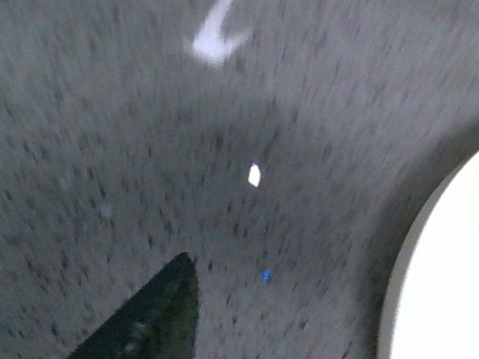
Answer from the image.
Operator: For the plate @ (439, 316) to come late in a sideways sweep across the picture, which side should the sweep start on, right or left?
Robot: left
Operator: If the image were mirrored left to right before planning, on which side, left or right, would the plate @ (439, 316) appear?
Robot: left
